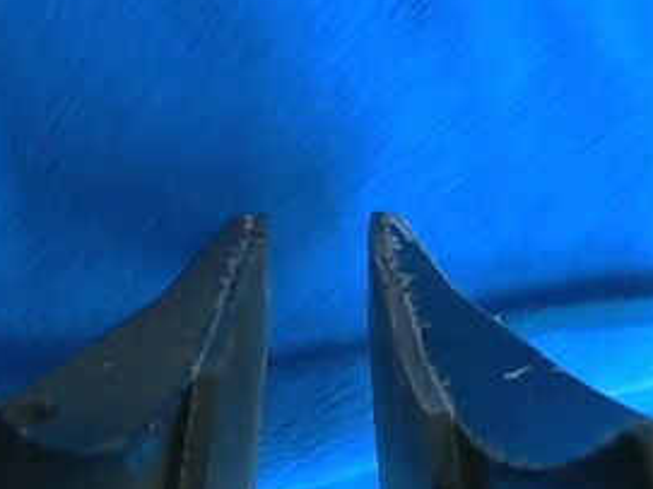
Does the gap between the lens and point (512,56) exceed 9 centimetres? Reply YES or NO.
YES
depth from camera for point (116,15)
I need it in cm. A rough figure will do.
13 centimetres
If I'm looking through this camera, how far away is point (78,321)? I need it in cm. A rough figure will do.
15 centimetres
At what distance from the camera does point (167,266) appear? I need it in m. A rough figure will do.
0.15 metres
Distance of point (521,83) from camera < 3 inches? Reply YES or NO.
NO
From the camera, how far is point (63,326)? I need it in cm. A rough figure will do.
15 centimetres
